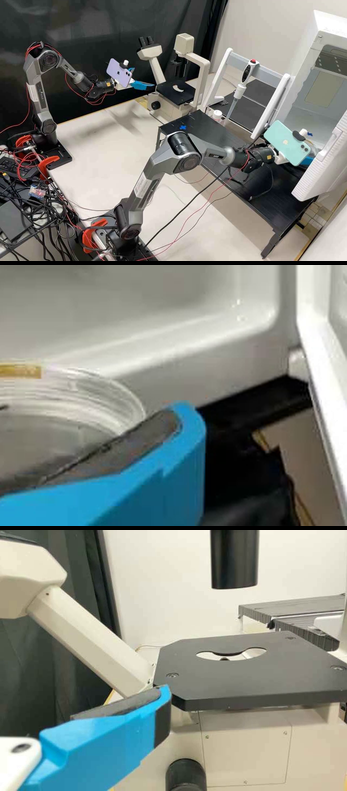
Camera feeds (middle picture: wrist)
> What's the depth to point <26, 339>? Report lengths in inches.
12.4
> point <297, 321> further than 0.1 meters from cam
yes
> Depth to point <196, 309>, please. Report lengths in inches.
13.7
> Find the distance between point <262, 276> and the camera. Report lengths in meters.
0.296
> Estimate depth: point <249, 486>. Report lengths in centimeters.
31.1
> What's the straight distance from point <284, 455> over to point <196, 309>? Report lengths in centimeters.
9.8
